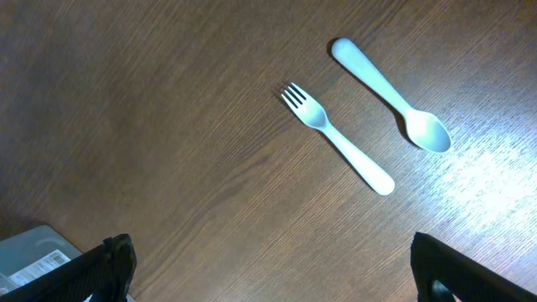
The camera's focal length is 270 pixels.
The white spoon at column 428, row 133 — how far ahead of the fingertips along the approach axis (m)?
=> Still 0.194m.
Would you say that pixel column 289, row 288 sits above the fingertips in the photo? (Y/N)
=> N.
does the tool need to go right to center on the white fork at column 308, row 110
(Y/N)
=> Y
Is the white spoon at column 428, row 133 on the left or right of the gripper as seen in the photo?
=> Right, that's it.
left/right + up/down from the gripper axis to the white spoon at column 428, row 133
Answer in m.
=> Shift 0.169m right and 0.031m down.
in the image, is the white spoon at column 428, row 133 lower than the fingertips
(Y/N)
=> N.
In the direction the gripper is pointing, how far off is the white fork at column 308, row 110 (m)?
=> 0.212m forward.
